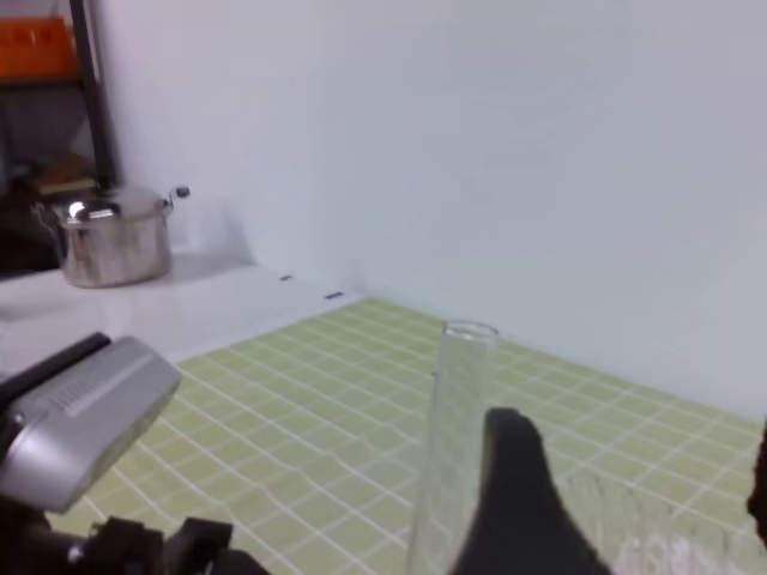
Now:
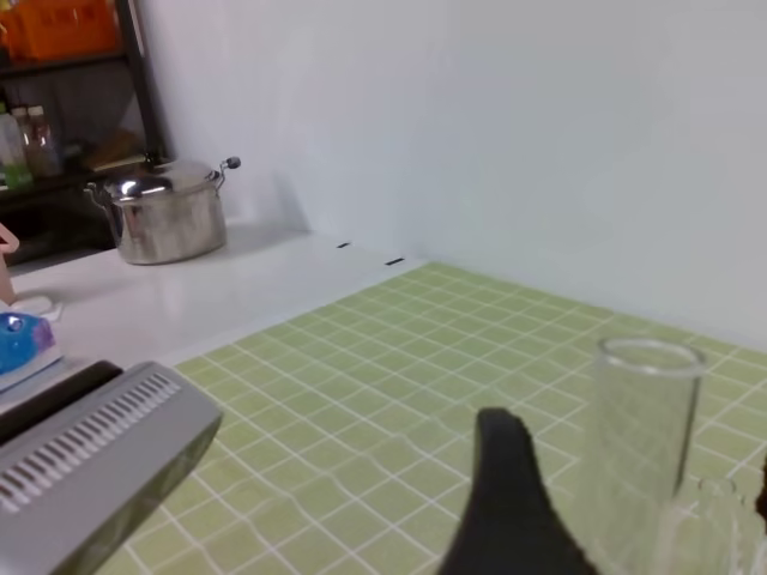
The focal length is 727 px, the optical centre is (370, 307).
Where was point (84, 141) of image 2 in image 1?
[32, 163]
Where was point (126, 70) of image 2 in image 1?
[80, 95]
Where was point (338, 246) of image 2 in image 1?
[280, 278]
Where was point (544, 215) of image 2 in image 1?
[473, 258]
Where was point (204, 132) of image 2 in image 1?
[155, 161]
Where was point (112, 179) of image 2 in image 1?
[60, 201]
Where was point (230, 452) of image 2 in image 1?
[167, 465]
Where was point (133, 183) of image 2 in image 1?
[81, 207]
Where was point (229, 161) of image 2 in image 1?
[178, 190]
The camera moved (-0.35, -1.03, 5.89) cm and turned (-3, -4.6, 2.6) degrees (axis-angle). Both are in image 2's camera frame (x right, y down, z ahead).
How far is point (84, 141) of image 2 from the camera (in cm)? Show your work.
In image 1: (32, 163)
Lens distortion: small
Corrected for the turn = (32, 163) rotated by (3, 4.6, -2.6) degrees = (90, 142)
Shift in x = 90 - 84 = 6 px, too small to triangulate
Depth ≈ 209.0 cm
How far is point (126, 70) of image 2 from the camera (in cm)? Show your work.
In image 1: (80, 95)
Lens distortion: small
Corrected for the turn = (80, 95) rotated by (3, 4.6, -2.6) degrees = (132, 72)
Shift in x = 132 - 126 = 6 px, too small to triangulate
Depth ≈ 191.0 cm
